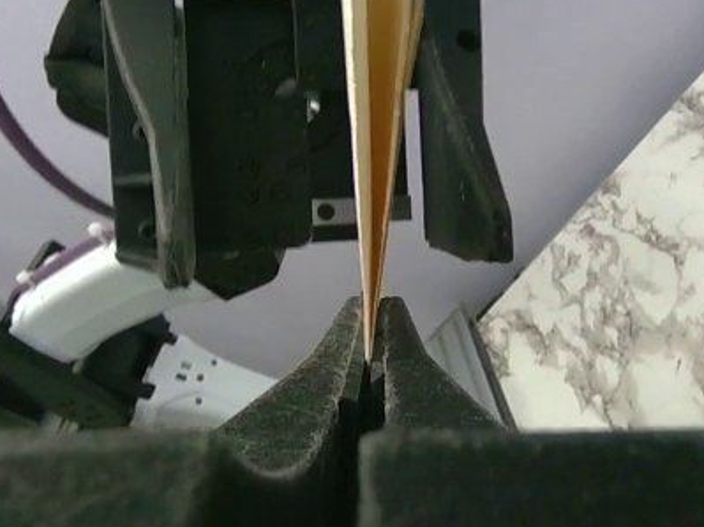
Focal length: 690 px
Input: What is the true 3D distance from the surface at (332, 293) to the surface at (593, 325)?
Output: 13.3 in
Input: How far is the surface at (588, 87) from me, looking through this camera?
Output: 29.4 in
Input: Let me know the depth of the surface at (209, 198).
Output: 8.9 in
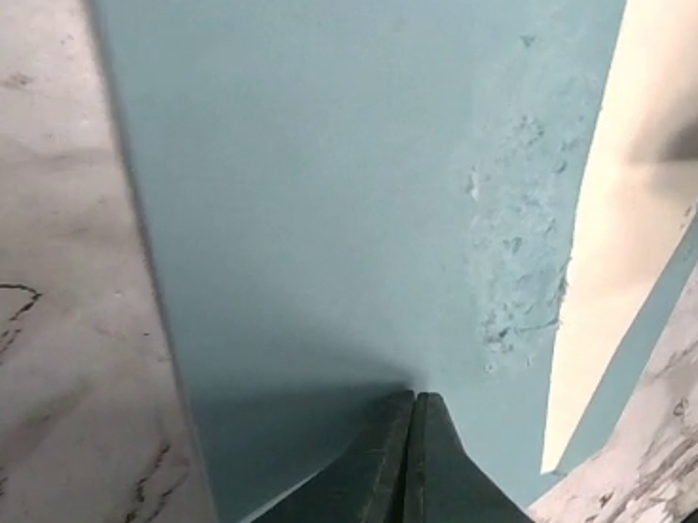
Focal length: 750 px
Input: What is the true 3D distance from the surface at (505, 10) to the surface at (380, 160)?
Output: 1.2 in
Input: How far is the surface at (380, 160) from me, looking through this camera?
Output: 4.5 in
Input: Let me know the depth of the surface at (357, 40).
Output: 4.0 in
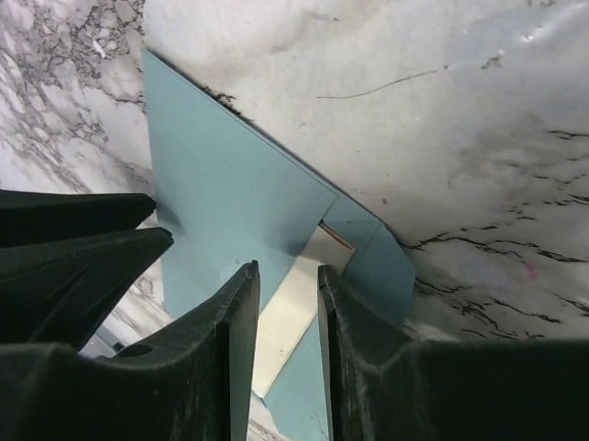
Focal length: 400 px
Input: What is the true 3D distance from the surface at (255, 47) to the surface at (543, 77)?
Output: 3.0 in
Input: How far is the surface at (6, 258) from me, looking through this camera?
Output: 6.4 in
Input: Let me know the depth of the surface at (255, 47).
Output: 4.6 in
